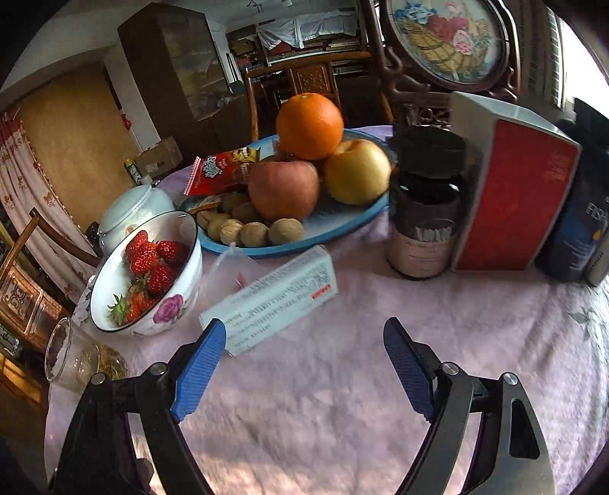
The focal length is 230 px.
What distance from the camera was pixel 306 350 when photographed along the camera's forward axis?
167 millimetres

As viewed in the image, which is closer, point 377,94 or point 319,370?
point 319,370

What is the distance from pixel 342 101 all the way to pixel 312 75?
195mm

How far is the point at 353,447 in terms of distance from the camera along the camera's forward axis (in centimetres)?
11.4

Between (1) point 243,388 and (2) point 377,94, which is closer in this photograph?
(1) point 243,388

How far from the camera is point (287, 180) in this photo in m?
0.22

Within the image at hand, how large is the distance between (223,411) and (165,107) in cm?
225.7

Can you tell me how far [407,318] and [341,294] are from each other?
0.06 meters

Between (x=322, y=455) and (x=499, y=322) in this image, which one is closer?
(x=322, y=455)

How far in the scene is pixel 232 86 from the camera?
104.45 inches

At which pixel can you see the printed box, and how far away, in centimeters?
(274, 297), 15.7 centimeters

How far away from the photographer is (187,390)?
0.07 m

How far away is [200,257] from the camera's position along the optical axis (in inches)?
7.94

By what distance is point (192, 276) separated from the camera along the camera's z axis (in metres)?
0.18

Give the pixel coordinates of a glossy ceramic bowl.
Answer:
(167, 289)

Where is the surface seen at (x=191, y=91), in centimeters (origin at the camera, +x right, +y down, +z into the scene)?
(-103.2, -152.1, 152.9)

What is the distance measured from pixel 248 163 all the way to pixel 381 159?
19.0 centimetres

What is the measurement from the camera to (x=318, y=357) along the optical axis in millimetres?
162

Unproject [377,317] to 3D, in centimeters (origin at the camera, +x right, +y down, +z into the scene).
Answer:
(5.6, 4.5, 17.3)
